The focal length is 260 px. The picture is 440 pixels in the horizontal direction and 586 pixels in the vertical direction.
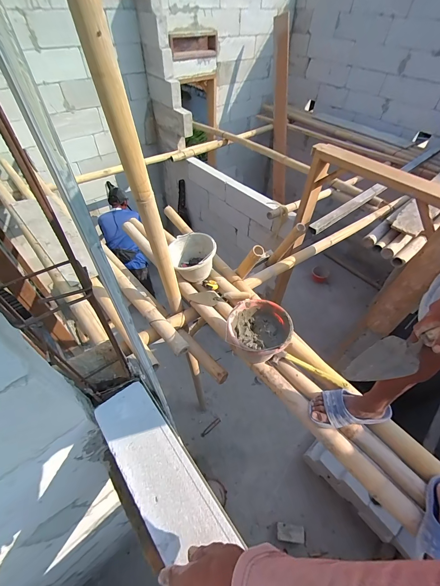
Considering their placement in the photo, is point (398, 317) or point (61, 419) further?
point (398, 317)

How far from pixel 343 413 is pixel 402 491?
253 millimetres

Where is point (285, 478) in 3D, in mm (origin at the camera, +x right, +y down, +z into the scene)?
(530, 1512, 2079)

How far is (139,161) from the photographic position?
718 millimetres

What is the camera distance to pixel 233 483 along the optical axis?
2.001 metres

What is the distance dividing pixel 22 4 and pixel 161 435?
2641 millimetres

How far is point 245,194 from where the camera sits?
78.84 inches

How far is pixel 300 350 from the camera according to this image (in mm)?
1026

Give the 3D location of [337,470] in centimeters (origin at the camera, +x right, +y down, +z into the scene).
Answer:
(83.2, 125.7, 180.7)

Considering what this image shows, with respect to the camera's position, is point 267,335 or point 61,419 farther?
point 267,335

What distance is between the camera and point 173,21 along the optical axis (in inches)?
73.16

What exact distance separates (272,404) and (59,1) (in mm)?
3357

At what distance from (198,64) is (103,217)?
1570mm

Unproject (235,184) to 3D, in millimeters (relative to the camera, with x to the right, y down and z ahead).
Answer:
(127, -884, 2078)

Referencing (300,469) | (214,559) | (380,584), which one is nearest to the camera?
(380,584)

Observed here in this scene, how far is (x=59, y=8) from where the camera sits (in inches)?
64.94

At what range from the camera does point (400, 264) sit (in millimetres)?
1472

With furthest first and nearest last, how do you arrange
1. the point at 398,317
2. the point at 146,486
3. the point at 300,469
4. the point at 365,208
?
the point at 300,469
the point at 365,208
the point at 398,317
the point at 146,486

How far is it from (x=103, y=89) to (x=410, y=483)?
4.364ft

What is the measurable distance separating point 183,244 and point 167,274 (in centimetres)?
27.8

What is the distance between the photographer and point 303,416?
875mm

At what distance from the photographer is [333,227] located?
1783mm

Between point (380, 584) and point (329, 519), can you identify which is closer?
point (380, 584)
